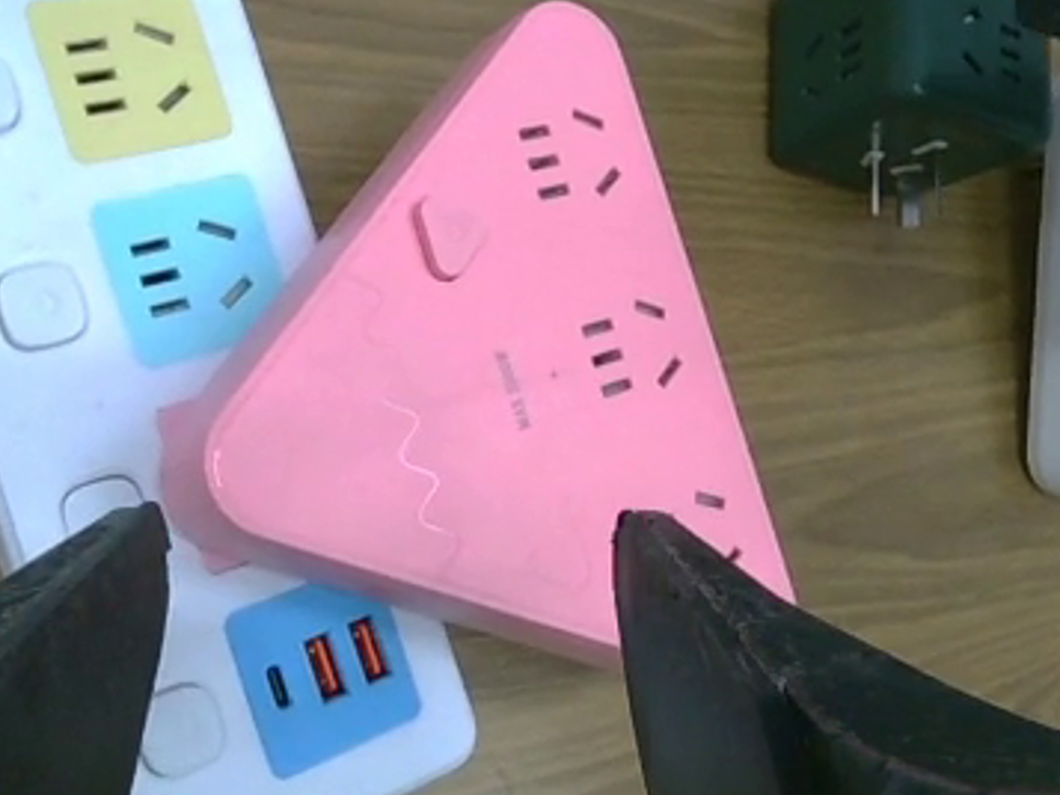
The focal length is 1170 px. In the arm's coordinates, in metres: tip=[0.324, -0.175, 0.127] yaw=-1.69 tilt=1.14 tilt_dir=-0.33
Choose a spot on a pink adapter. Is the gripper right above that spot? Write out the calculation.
Pink adapter: pixel (518, 390)
Spot straight below the gripper: (247, 567)
Gap right in the picture ≈ 0.048 m
Gap up in the picture ≈ 0.034 m
Picture right, in the arm's axes = (cos(yaw), sin(yaw)) = (cos(-1.69), sin(-1.69)) = (-0.119, -0.993)
Picture up, in the arm's axes = (-sin(yaw), cos(yaw)) = (0.993, -0.119)
Move = gap right · picture right + gap up · picture up = 0.048 · (-0.119, -0.993) + 0.034 · (0.993, -0.119) = (0.028, -0.052) m
Target = tip + move = (0.324, -0.175) + (0.028, -0.052) = (0.352, -0.227) m
Length of the move = √(0.028² + (-0.052)²) = 0.059 m
Lined up (within 0.02 m)? 0.059 ≥ 0.02, so no
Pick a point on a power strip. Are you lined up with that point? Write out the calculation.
Power strip: pixel (43, 182)
Spot straight below the gripper: (247, 567)
Gap right in the picture ≈ -0.039 m
Gap up in the picture ≈ 0.072 m
Picture right, in the arm's axes = (cos(yaw), sin(yaw)) = (cos(-1.69), sin(-1.69)) = (-0.119, -0.993)
Picture up, in the arm's axes = (-sin(yaw), cos(yaw)) = (0.993, -0.119)
Move = gap right · picture right + gap up · picture up = -0.039 · (-0.119, -0.993) + 0.072 · (0.993, -0.119) = (0.076, 0.030) m
Target = tip + move = (0.324, -0.175) + (0.076, 0.030) = (0.400, -0.145) m
Length of the move = √(0.076² + 0.030²) = 0.082 m
Lined up (within 0.02 m)? 0.082 ≥ 0.02, so no
